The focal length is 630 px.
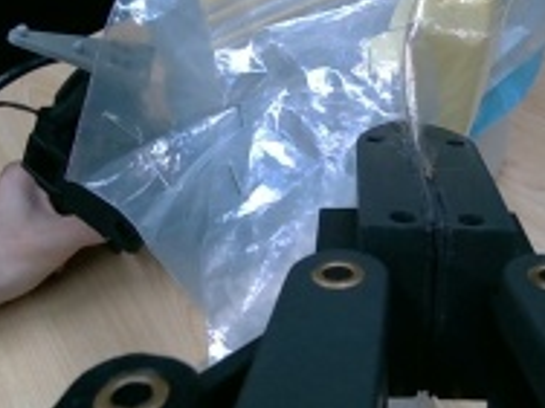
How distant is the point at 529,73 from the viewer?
295 mm

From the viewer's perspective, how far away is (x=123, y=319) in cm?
40.2

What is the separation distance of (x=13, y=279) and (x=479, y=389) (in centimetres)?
35.7

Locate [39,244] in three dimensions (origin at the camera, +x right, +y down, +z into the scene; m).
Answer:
(-0.132, 0.022, 0.387)

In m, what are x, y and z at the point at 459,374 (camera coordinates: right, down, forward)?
(0.025, 0.022, 0.082)

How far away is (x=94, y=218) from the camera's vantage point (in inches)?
14.55

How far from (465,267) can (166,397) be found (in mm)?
40

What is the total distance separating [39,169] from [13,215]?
0.037 meters

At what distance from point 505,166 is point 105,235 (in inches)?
10.15

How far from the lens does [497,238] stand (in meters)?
0.077

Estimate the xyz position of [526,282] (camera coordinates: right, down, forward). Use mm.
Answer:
(29, 9, 70)

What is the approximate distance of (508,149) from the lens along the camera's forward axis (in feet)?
1.389

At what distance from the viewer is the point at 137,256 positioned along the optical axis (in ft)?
1.429

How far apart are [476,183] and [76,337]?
354 millimetres

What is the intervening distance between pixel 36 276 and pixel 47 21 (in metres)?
1.094

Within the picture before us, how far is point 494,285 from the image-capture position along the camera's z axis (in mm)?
78

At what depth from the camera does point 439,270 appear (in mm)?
80

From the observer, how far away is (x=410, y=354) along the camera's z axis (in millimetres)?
83
